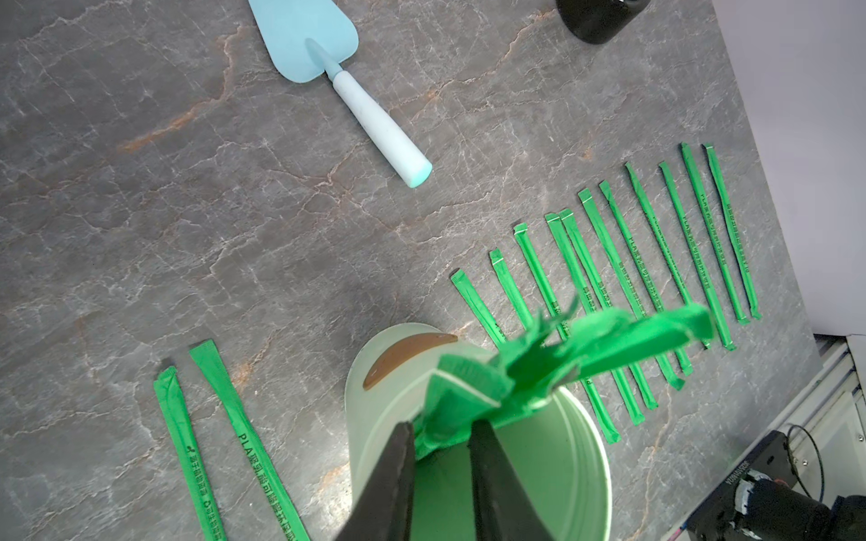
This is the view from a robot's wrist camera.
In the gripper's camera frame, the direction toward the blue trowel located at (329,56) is up.
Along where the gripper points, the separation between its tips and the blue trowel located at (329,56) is 23.2 centimetres.
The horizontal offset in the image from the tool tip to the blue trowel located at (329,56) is 8.8 centimetres to the left.
